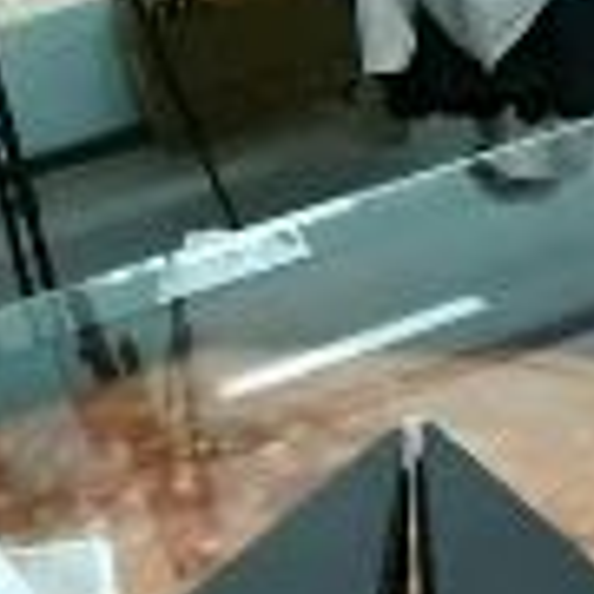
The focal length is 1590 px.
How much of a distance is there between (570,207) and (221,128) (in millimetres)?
2732

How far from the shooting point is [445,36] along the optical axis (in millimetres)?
2196

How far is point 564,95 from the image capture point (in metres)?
2.253

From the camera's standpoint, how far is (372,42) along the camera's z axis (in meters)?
2.132

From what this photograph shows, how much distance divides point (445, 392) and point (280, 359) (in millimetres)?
119

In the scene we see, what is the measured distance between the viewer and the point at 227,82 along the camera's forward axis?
3571 millimetres

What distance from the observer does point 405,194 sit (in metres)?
1.009

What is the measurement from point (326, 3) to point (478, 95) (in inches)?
55.12

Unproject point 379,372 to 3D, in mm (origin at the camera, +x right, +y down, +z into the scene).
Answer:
(40, 37, 776)

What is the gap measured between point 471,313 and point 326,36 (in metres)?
2.854

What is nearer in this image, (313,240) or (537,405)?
(537,405)

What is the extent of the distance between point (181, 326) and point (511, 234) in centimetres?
19.5

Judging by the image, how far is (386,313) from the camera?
839 mm

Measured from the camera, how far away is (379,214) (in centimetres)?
99.2

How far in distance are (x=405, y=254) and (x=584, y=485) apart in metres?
0.317

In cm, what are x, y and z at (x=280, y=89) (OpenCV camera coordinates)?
(-3.7, -47.4, 361.0)

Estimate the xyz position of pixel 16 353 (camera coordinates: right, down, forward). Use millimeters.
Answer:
(-162, 32, 932)

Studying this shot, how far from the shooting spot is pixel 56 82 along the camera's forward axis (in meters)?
3.684

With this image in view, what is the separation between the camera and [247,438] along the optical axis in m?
0.751
